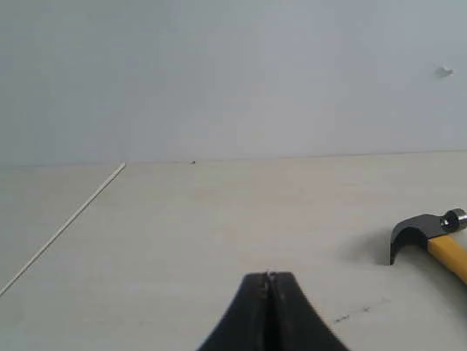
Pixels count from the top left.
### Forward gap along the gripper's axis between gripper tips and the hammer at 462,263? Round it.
Still 25 centimeters.

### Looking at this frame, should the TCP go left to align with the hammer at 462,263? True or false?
false

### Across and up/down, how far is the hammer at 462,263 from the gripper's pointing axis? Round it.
Move the gripper 18 centimeters right and 13 centimeters down.

